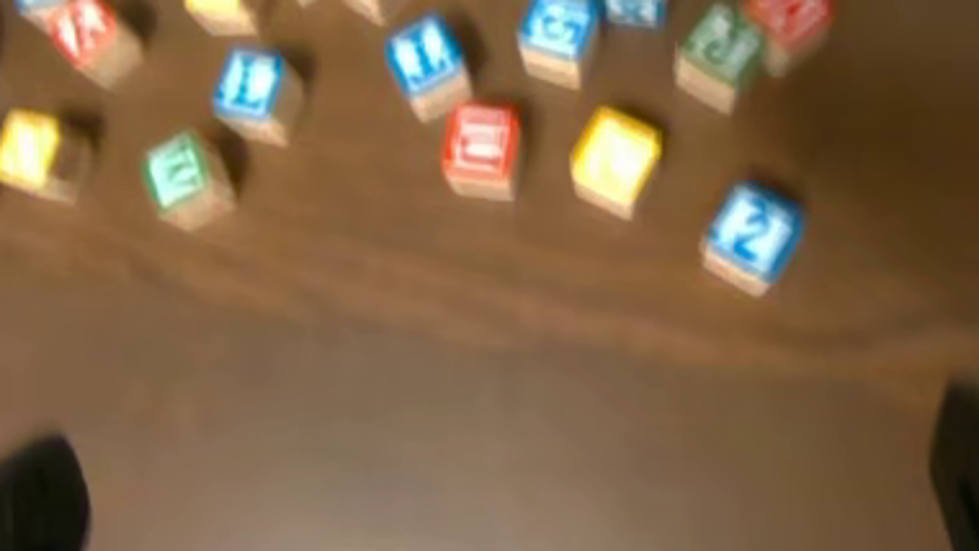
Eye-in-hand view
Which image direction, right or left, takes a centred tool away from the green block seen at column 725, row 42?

left

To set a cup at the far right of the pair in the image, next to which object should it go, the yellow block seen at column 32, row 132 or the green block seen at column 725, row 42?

the green block

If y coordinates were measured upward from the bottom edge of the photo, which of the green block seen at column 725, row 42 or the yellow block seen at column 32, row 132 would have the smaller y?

the yellow block

